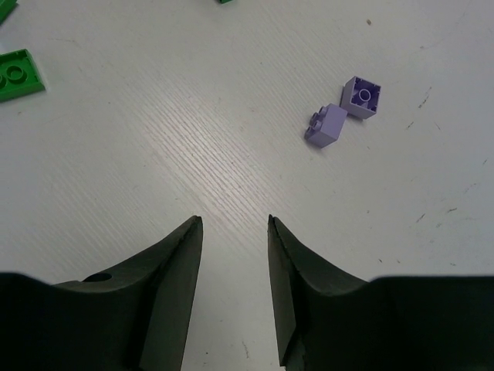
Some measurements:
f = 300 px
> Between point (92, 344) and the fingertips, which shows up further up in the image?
the fingertips
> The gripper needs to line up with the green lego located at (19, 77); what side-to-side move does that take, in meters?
left: 0.182m
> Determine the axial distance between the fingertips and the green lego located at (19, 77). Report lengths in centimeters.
14.5cm
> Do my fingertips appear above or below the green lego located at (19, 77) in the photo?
below
